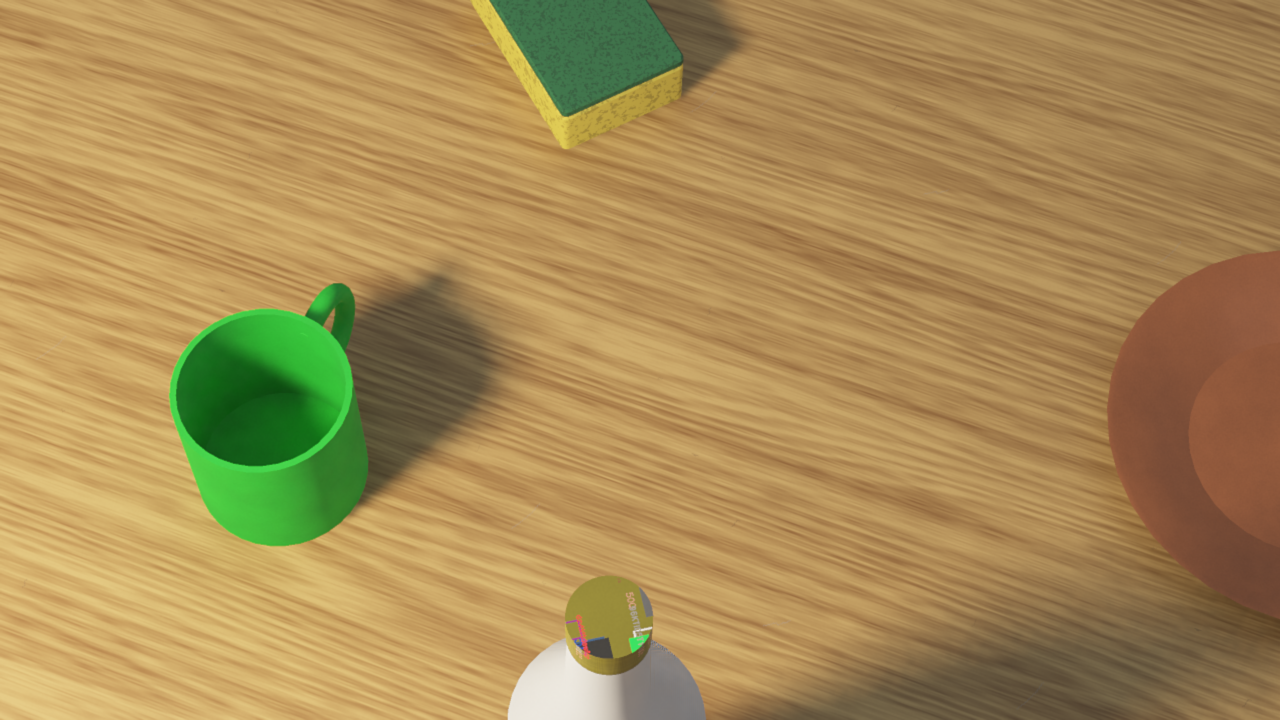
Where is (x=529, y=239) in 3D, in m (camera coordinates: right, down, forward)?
(-0.056, -0.062, 1.220)

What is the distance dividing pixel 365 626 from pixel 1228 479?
1.388ft

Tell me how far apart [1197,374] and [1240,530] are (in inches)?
3.31

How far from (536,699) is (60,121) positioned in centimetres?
51.1

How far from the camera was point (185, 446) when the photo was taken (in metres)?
1.080

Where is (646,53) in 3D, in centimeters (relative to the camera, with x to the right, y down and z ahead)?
(0.3, -15.8, 122.7)

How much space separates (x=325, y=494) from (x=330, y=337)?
0.075 metres

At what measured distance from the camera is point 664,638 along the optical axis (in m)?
1.125

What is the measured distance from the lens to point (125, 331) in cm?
119.2

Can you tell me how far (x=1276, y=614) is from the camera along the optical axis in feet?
3.655

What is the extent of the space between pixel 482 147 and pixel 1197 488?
40.2cm

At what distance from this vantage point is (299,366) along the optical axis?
114.5 cm

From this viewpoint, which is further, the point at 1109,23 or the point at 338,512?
the point at 1109,23

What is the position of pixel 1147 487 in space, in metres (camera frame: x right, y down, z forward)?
(0.244, 0.061, 1.146)

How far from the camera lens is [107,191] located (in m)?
1.228

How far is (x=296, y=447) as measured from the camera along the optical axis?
116.1cm

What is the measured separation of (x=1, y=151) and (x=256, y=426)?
8.41 inches

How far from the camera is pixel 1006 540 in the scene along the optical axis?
1150mm

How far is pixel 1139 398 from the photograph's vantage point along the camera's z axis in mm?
1169

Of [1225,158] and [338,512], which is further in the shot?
[1225,158]
